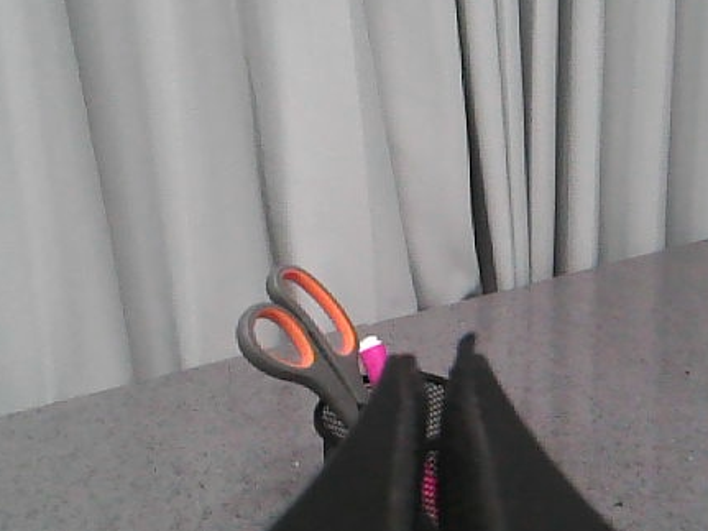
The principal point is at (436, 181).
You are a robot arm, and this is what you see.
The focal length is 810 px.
Query: Using a camera-centered coordinate system with x right, y down, z forward, where is the scissors, in cm?
Result: (-6.1, 10.5, 45.4)
